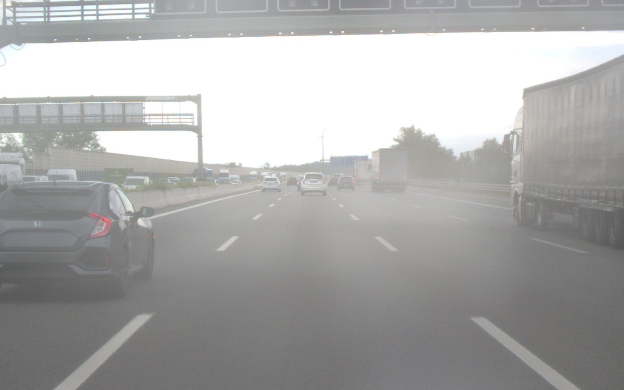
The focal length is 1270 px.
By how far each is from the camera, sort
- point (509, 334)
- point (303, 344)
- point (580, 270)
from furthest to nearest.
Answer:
point (580, 270) → point (509, 334) → point (303, 344)

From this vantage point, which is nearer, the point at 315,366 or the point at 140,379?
the point at 140,379

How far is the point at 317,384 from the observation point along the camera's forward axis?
9.32m

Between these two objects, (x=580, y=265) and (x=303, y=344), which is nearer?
(x=303, y=344)

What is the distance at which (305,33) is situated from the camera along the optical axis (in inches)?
1435

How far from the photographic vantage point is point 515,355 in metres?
10.7

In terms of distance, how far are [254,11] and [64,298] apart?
23.7 m

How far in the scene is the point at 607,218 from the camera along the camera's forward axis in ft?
92.3

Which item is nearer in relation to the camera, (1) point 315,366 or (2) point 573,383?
(2) point 573,383

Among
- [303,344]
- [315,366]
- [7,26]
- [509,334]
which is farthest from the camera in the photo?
[7,26]

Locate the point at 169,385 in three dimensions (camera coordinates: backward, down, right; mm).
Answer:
(-9171, 1363, -1025)

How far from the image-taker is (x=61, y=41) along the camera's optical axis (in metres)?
37.5

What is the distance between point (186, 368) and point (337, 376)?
1225mm

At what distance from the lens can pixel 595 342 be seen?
1180cm

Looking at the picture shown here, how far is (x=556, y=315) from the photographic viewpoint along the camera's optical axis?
14.0m

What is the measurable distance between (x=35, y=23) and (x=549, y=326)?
89.8 ft

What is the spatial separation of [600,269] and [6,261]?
36.5 feet

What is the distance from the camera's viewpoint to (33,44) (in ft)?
119

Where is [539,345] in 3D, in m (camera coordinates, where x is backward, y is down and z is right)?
(-11.49, 1.35, 2.05)

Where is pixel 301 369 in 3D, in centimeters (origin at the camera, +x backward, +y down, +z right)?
(-991, 135, -8)

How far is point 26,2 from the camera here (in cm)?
3744

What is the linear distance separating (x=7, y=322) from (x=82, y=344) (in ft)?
7.23

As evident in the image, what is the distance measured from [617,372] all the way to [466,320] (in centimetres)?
369
